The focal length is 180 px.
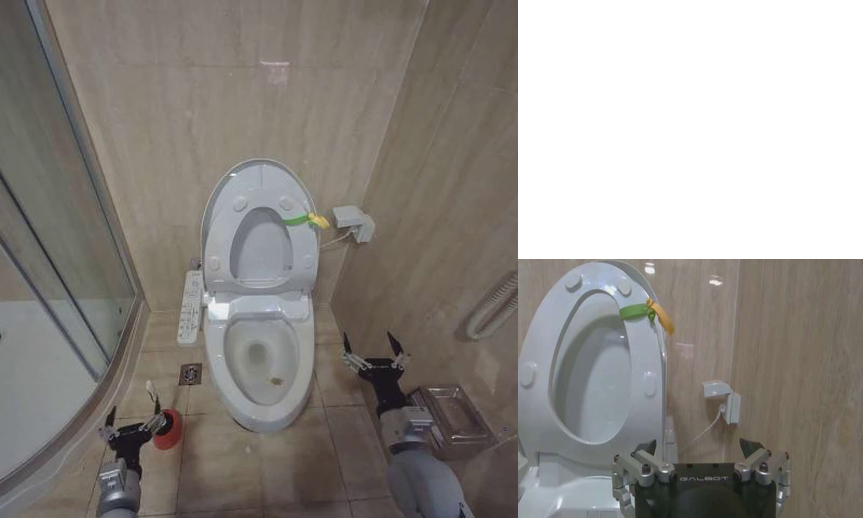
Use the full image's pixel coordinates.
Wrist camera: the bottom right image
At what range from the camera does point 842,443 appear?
0.311 metres

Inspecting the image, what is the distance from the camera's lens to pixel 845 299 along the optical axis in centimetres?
31.8

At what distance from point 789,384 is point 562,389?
60.5cm

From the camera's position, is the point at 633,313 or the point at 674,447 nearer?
the point at 633,313

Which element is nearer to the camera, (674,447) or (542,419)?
(542,419)

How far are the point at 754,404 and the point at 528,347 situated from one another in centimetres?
69.4

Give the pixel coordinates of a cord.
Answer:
(716, 421)

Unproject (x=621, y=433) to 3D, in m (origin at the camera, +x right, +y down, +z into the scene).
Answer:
(-0.174, 0.074, 0.431)

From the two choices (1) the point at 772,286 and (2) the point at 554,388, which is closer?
(2) the point at 554,388

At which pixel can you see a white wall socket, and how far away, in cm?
(728, 399), 77.3 cm

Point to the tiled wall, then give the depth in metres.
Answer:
[787, 335], 0.486 metres

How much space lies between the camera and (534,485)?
1.505ft

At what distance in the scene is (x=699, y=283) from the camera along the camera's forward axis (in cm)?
80.6

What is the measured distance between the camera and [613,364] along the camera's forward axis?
21.22 inches

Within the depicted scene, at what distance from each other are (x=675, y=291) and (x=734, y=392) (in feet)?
1.458

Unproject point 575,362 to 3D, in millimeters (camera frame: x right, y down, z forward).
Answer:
(-330, -66, 490)

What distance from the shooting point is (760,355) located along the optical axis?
2.087ft

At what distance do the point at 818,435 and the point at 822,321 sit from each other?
180mm

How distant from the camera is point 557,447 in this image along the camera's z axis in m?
0.451

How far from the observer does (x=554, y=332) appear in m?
0.444
